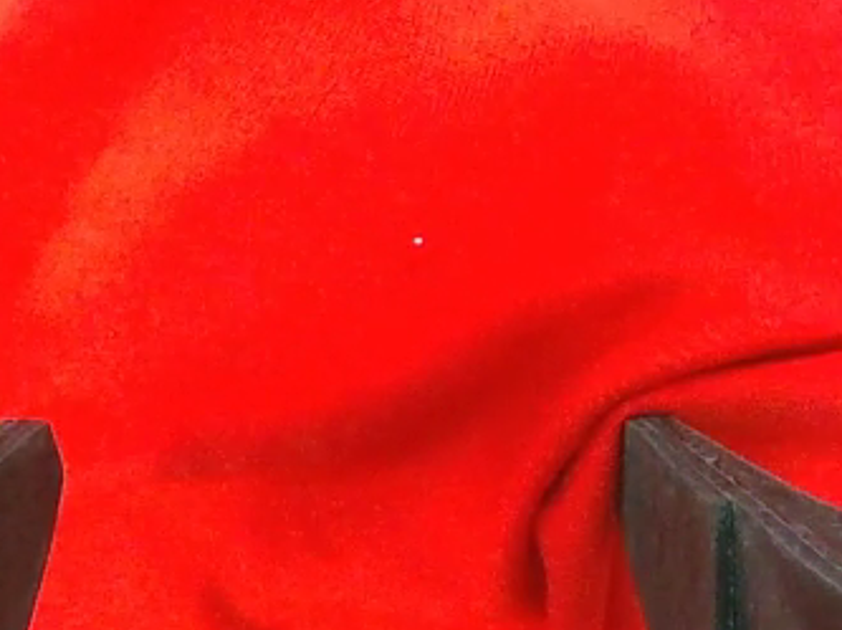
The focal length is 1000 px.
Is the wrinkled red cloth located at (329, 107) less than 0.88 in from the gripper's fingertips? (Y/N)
N.
